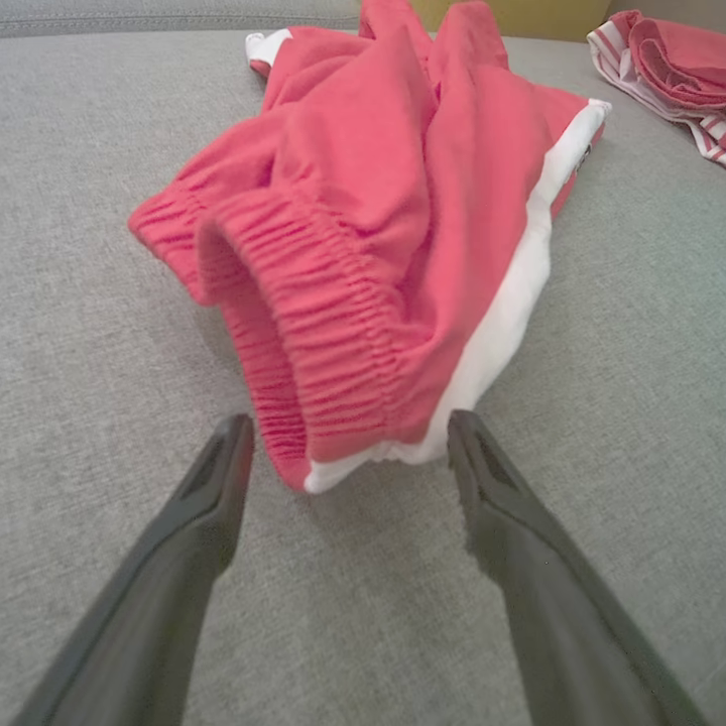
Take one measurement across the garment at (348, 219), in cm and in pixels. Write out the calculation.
Physical size ≈ 10.3 cm
Edge pixels: (219, 136), (524, 333)
Size in the image = √((524 - 219)² + (333 - 136)²) = 363 px
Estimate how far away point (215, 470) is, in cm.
8.8
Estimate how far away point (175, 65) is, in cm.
27.1
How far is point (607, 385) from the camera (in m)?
0.177
